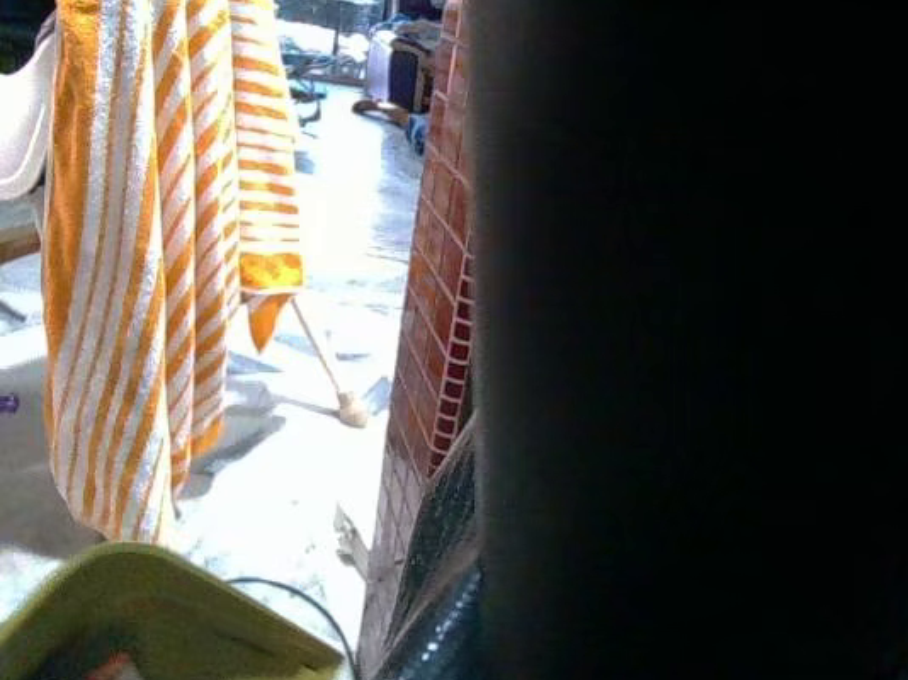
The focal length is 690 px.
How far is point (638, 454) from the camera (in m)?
0.062
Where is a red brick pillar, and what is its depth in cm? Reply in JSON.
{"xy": [434, 242], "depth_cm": 60.4}
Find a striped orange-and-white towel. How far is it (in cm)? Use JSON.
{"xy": [162, 208], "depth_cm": 87.3}
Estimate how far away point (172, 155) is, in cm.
86.6
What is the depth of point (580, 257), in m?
0.059
